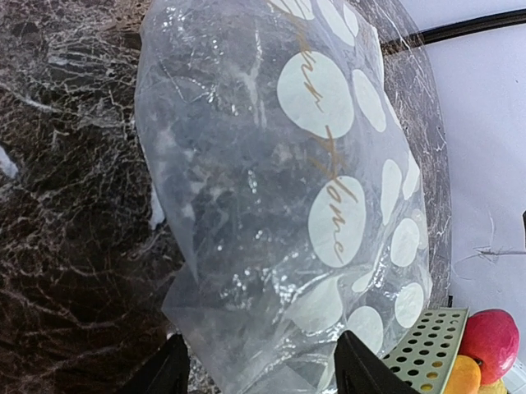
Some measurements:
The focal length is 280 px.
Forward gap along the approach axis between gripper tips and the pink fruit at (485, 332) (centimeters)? 4.9 centimeters
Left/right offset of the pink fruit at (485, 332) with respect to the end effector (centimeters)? 20.3 centimeters to the right
